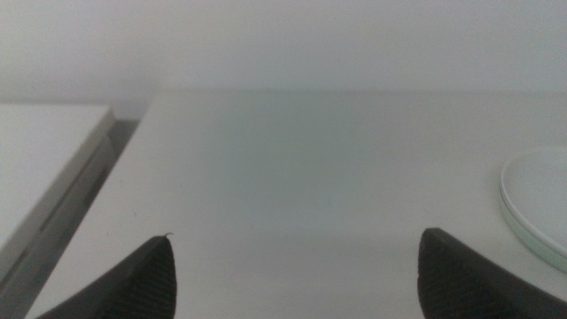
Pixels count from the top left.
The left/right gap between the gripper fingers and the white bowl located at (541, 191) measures 27.5 cm to the right.
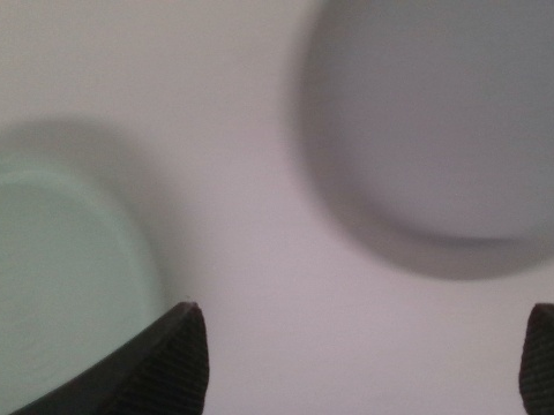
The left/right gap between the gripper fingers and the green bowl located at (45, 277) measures 17.1 cm to the left.
